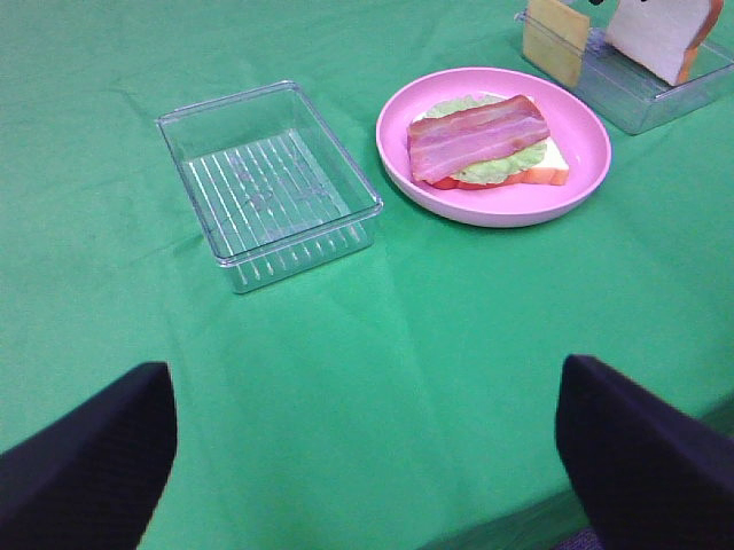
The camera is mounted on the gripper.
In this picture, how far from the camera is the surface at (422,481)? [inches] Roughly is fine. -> about 14 in
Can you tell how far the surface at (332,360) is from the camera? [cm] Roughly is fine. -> about 40 cm
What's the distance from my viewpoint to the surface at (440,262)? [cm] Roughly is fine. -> about 46 cm
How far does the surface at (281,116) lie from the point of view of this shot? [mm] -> about 556 mm
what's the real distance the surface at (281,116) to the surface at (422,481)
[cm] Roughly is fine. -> about 36 cm
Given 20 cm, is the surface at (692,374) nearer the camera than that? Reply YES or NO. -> NO
